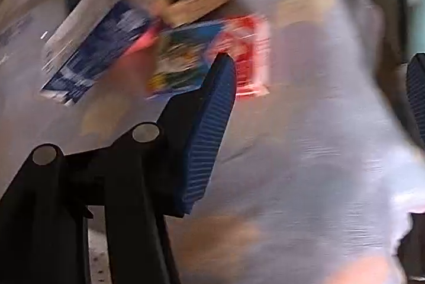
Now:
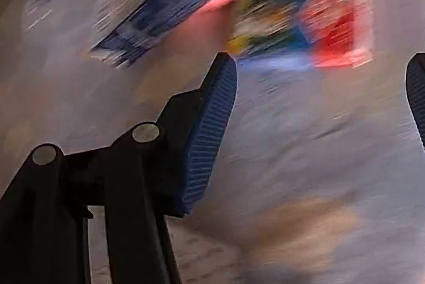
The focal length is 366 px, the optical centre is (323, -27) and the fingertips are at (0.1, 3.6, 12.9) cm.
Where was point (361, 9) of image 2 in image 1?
[258, 46]
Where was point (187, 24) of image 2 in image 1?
[118, 65]
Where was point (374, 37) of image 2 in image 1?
[270, 71]
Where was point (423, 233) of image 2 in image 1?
[320, 244]
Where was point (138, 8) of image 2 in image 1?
[74, 53]
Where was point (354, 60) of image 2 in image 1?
[254, 91]
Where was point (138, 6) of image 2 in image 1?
[74, 51]
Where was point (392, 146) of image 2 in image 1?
[289, 166]
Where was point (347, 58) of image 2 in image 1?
[248, 91]
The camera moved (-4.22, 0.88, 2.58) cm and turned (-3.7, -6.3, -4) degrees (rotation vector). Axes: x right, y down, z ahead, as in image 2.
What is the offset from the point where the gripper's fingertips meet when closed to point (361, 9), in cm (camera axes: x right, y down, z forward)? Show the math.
In image 1: (258, 46)
Lens distortion: small
Without the rotation = (258, 46) rotated by (3.7, 6.3, 4) degrees = (295, 18)
Parallax in x = 295 − 361 = -66 px
Pixels from centre = 295 − 323 = -28 px
Depth = (focal length × move right − pixels from centre × move ahead) ÷ parallax = (366 × (-4.22) − (-28) × 2.58) ÷ (-66) = (-1544.52 − (-72.24)) ÷ (-66) = -1472.28 ÷ (-66) = 22.3 cm
Right of the camera = (x − centre x) × depth ÷ focal length = (361 − 323) × 22.3 ÷ 366 = 2.3 cm
Down from the camera = (y − centre y) × depth ÷ focal length = (9 − (-27)) × 22.3 ÷ 366 = 2.2 cm
Offset = (right, down, depth) − fingertips = (2.3, 2.2, 22.3) − (0.1, 3.6, 12.9) = (2.2, -1.4, 9.4) cm
Is that point where the fingertips would close? no
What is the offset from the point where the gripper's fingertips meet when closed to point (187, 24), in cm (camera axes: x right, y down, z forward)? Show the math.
In image 1: (118, 65)
Lens distortion: too large to triangulate
Depth by eye ≈ 26.5 cm
Right of the camera ≈ -10.4 cm
Down from the camera ≈ 3.9 cm
Offset = (right, down, depth) − fingertips = (-10.4, 3.9, 26.5) − (0.1, 3.6, 12.9) = (-10.5, 0.3, 13.6) cm
Is that point where the fingertips would close? no
